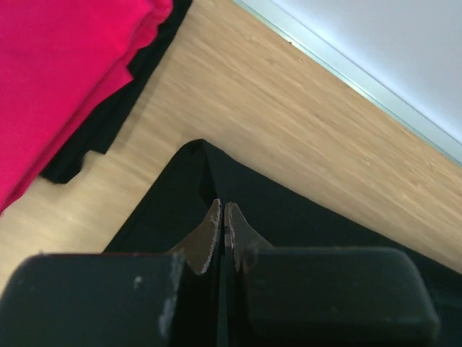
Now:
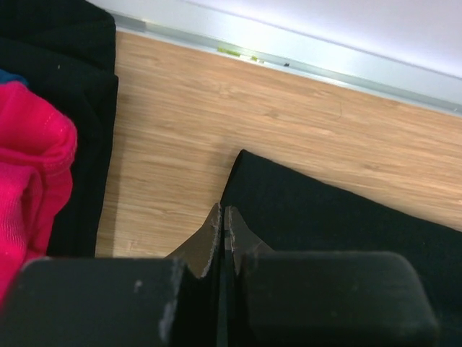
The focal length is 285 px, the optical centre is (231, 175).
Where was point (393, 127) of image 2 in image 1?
[340, 100]
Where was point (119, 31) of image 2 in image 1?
out of view
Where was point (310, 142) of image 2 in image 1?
[286, 87]
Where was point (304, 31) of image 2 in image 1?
[306, 24]
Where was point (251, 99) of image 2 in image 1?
[261, 48]
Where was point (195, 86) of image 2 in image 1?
[232, 27]
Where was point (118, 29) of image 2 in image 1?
out of view
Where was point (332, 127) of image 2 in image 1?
[303, 84]
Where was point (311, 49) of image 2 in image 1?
[307, 37]
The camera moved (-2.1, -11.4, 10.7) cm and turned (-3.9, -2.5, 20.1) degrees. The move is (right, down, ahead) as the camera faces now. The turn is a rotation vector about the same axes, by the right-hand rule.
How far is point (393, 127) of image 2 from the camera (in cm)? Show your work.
Same point in image 1: (340, 100)
Lens distortion: small
With the camera's turn undone = (340, 100) rotated by (3.9, 2.5, -20.1) degrees = (320, 41)
Disparity in y = 41 - 127 = -86 px
Pixels from centre = 41 - 175 = -134 px
Depth = (focal length × move down - pixels from centre × move ahead) / disparity = (285 × (-11.4) - (-134) × 10.7) / (-86) = (-3249 - (-1433.8)) / (-86) = -1815.2 / (-86) = 21.1 cm
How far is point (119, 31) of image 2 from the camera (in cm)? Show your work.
Same point in image 1: out of view, so can't triangulate
Depth by eye ≈ 18.0 cm
